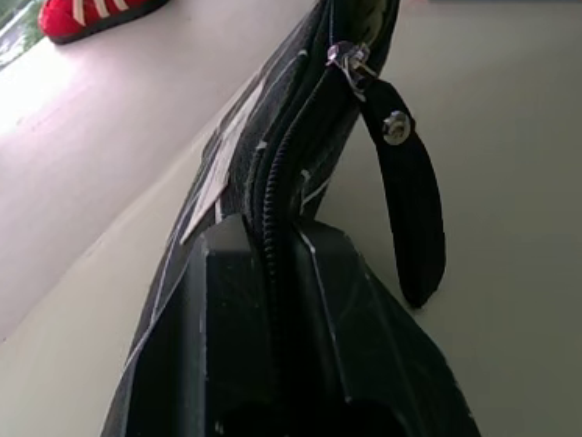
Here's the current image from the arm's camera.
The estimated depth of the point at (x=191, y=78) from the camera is 340 mm.
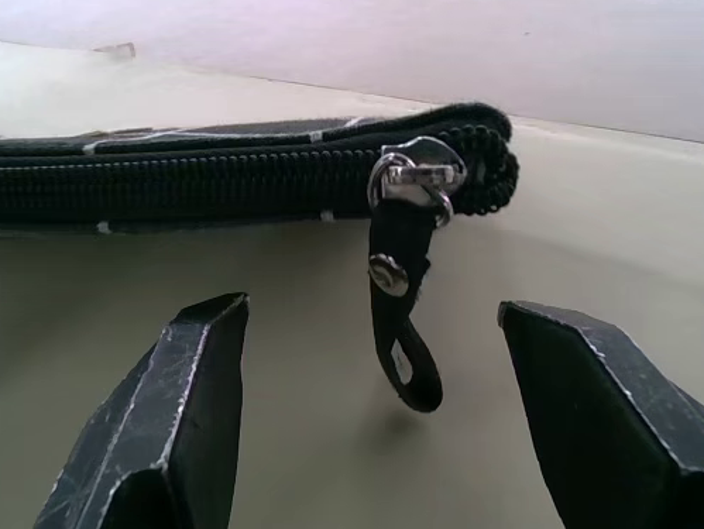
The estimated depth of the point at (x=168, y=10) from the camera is 304 mm.
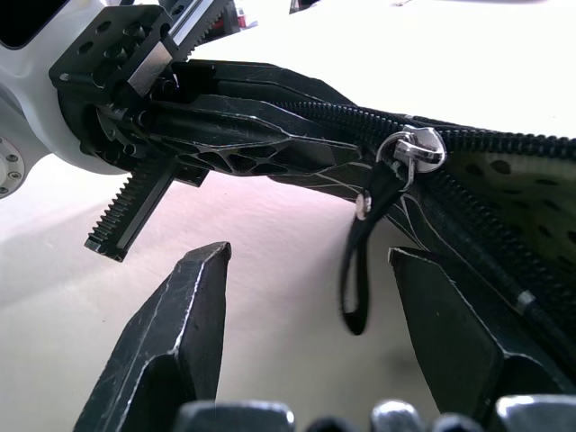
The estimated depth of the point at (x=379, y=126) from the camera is 82 mm.
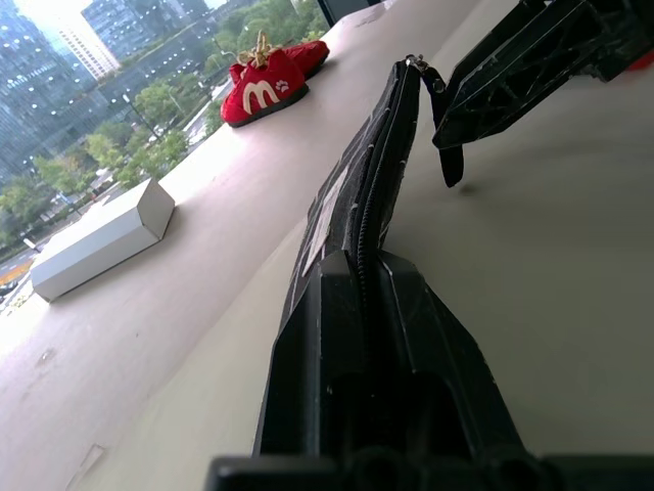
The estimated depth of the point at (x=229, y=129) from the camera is 517 mm.
